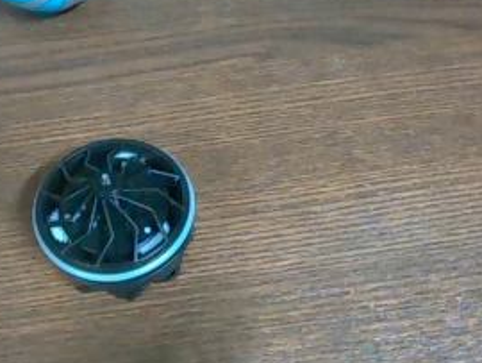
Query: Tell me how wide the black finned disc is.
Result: 5.2 cm.
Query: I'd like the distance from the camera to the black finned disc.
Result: 18.4 cm.
